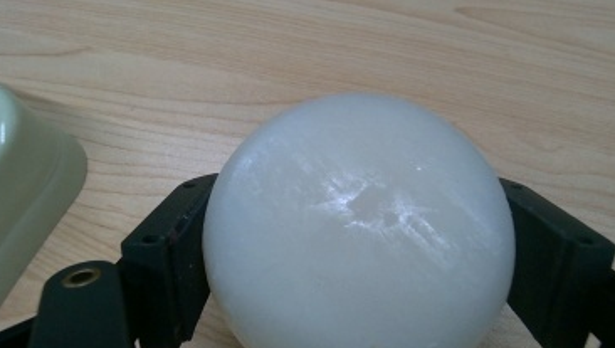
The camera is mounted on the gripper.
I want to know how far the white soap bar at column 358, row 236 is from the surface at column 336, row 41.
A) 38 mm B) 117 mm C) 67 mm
B
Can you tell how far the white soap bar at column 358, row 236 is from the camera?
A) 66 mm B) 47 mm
A
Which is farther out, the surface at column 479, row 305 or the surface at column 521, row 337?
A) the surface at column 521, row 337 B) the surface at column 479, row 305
A
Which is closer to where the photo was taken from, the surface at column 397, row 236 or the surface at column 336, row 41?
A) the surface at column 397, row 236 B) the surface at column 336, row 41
A
